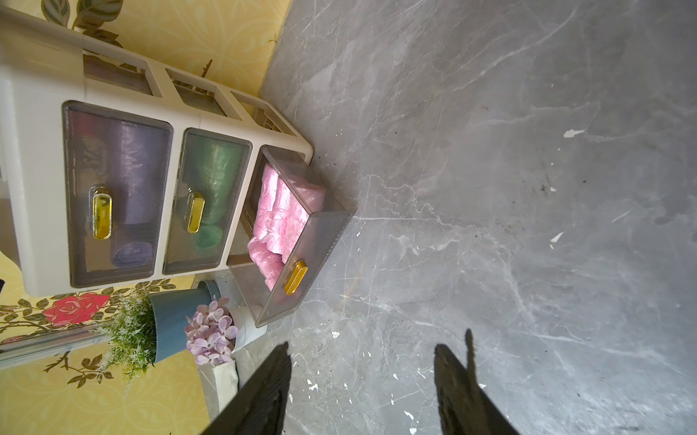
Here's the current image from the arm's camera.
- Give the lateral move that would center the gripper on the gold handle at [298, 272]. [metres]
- left 0.069m
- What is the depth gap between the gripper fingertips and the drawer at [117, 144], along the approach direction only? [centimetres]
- about 15.0cm
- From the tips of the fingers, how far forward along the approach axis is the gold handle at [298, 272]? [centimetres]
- about 16.9cm
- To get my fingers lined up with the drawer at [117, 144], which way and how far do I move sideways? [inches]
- left 8.1in
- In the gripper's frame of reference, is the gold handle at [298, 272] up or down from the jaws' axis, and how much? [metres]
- down 0.094m
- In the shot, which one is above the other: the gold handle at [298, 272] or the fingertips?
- the gold handle at [298, 272]
